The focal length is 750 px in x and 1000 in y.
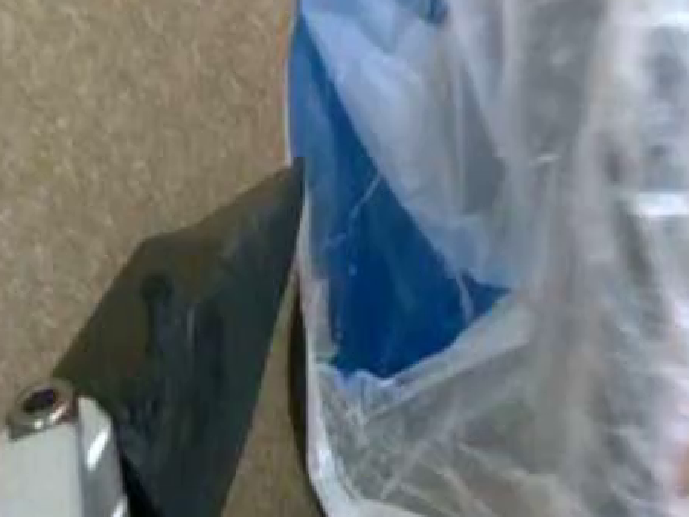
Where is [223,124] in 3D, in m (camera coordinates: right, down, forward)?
(-0.051, -0.045, 0.341)

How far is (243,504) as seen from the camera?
344 millimetres

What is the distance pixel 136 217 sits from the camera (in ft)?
1.082

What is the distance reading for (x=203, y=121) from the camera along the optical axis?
339 millimetres

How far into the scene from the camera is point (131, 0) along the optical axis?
332 millimetres

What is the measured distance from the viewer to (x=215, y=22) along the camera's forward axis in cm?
34.2

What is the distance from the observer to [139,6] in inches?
13.11

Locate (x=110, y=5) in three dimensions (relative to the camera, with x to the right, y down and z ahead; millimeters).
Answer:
(-95, -79, 330)

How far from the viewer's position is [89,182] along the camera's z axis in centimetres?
32.5

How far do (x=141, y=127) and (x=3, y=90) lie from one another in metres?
0.050

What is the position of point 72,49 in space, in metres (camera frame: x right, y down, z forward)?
(-0.108, -0.064, 0.325)

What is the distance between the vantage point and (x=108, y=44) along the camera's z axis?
1.079 feet

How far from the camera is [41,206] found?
321 mm
